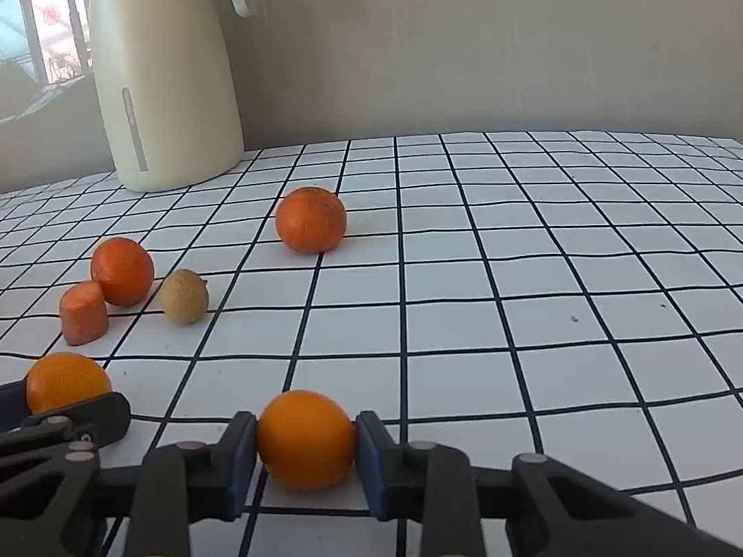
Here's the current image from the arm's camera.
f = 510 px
If every pixel's x is replaced by the image width minus x, which side of the orange at (305, 436) does the cream thermos jug land on, right or left?
1. left
2. right
2
If I drag the cream thermos jug straight away from the orange at (305, 436), which way does it move in the image, left or right?
1. left
2. right
1
If two balls were rolled at equal speed straight from the camera, one to the cream thermos jug and one to the orange at (305, 436), which object would be hit later, the orange at (305, 436) or the cream thermos jug?
1. the cream thermos jug
2. the orange
1
If a flash went off at the camera, which object would its light reach last, the cream thermos jug or the small tan fruit at (183, 294)?
1. the small tan fruit
2. the cream thermos jug
2
Trimming the image from the top edge downward, which of the orange at (305, 436) or the cream thermos jug stays visible longer?
1. the orange
2. the cream thermos jug
1
